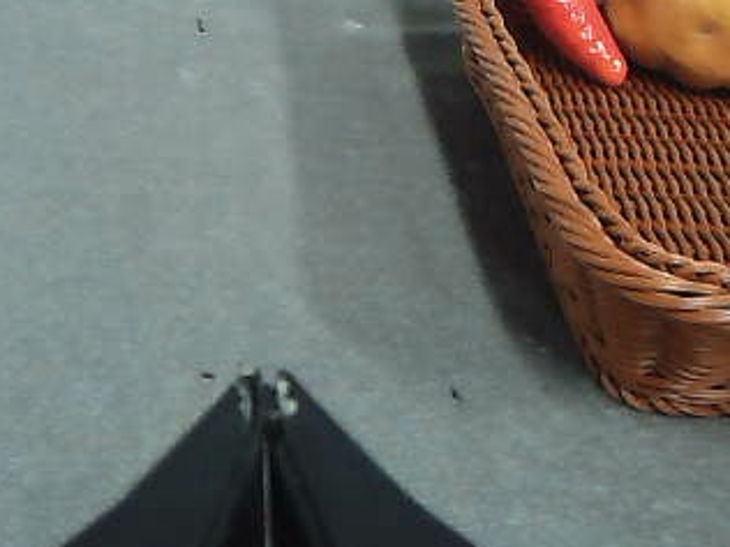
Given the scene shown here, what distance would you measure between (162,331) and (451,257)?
0.110 m

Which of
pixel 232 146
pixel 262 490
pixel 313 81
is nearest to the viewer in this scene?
pixel 262 490

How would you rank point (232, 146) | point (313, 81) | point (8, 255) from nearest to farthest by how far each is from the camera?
1. point (8, 255)
2. point (232, 146)
3. point (313, 81)

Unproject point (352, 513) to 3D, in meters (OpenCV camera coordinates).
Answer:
(-0.001, 0.021, 0.095)

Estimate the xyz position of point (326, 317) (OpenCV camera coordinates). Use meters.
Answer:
(-0.012, 0.014, 0.334)

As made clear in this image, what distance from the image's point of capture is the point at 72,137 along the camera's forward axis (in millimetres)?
393

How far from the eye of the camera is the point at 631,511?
29.2 cm

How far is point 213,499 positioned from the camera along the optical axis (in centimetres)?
9.6

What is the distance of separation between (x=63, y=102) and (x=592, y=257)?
234mm

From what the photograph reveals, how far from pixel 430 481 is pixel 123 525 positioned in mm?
203

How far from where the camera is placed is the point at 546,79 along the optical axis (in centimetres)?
46.9

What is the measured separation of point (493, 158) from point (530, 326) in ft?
0.349

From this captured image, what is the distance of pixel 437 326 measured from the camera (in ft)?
1.116

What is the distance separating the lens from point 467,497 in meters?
0.286

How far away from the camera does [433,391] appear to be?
12.44 inches

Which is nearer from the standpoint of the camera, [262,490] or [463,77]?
[262,490]

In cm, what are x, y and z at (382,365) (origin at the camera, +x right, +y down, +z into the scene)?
(0.5, 2.8, 32.1)

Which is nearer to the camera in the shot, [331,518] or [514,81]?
[331,518]

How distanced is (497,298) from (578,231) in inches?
2.94

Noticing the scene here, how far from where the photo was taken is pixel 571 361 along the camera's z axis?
1.106ft

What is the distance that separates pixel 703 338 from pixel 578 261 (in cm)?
3.7

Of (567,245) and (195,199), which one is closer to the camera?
(567,245)

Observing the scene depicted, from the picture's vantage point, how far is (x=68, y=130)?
0.398 m
